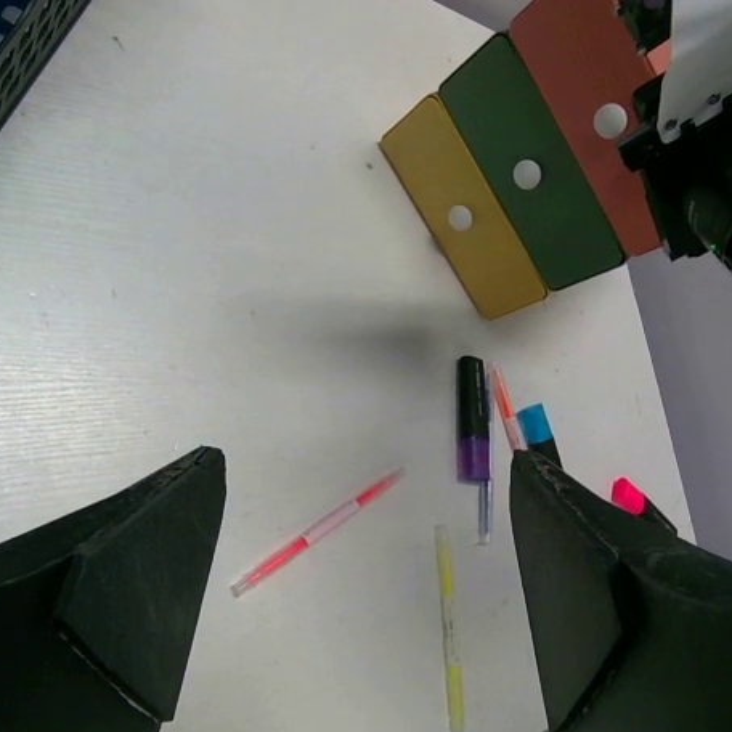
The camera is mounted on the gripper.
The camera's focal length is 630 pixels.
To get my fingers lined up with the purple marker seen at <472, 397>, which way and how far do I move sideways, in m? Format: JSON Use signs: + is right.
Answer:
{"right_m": 0.074}
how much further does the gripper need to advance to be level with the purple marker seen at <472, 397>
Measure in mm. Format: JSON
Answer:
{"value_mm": 248}
